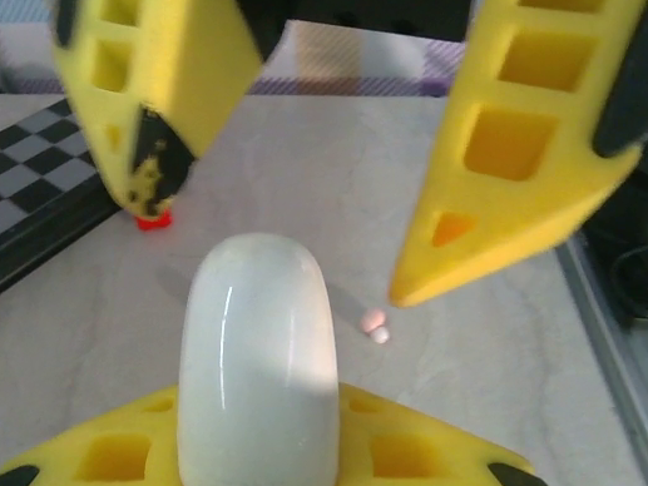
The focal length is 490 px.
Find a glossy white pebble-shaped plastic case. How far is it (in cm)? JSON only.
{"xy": [257, 383], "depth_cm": 5.3}
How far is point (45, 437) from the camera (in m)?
0.327
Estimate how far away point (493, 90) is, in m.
0.070
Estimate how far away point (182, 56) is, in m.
0.100
